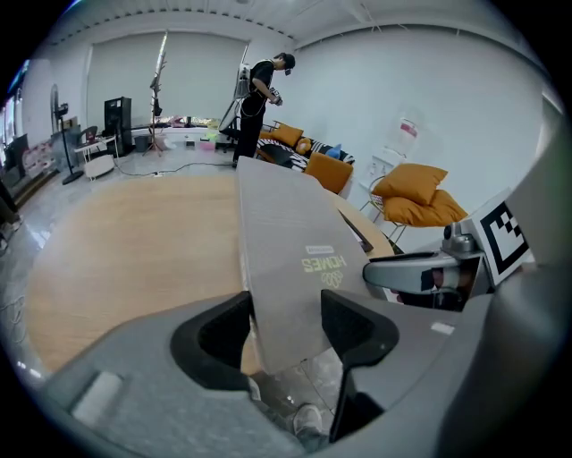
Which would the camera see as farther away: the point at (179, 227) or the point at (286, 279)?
The point at (179, 227) is further away.
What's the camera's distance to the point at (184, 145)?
Roughly 223.7 centimetres.
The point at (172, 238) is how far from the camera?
I'd estimate 20.5 centimetres.
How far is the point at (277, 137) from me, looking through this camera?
Looks like 235.2 centimetres.
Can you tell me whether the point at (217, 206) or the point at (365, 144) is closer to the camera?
The point at (217, 206) is the nearer one.
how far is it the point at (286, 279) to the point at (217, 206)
Looks like 27.6 centimetres.
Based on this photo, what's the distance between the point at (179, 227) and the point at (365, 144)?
About 190.7 centimetres, straight-line.
